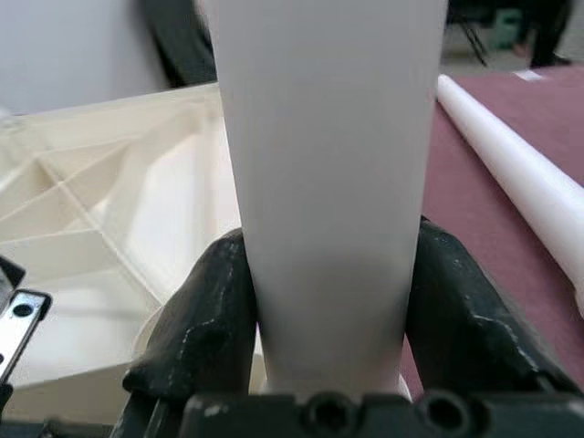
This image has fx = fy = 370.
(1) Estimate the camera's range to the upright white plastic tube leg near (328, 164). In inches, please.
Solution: 2.3
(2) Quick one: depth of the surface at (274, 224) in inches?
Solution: 2.5
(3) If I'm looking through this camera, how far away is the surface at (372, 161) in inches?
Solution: 2.3
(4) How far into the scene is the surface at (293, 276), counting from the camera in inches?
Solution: 2.7
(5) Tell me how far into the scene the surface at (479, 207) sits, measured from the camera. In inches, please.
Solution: 11.3
